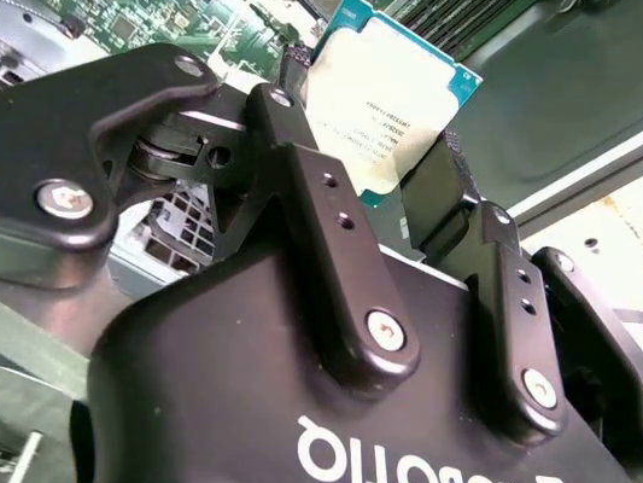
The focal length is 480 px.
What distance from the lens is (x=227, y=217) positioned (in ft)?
0.340

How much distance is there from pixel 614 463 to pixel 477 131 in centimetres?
21.5

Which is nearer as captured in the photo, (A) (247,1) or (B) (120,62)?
(B) (120,62)

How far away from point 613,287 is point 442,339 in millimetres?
370

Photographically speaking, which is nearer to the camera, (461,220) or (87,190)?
(87,190)

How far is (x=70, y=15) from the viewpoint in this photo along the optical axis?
290mm

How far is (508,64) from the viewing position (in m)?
0.278

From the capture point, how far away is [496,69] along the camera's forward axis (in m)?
0.284

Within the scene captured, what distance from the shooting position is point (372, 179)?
0.144 metres

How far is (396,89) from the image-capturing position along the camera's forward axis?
129 millimetres

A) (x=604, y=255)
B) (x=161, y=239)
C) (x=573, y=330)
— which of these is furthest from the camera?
(x=604, y=255)

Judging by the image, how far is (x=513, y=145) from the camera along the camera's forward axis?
23.6 centimetres

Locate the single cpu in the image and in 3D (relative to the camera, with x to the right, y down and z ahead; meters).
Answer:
(392, 87), at (0.019, -0.041, 0.129)

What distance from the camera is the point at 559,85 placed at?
23.8 centimetres

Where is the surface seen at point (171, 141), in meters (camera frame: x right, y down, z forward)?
(-0.030, -0.020, 0.095)

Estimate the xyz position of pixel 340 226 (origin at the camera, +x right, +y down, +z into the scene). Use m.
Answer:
(0.003, -0.002, 0.073)

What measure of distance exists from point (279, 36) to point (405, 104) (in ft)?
0.642

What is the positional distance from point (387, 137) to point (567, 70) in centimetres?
15.7
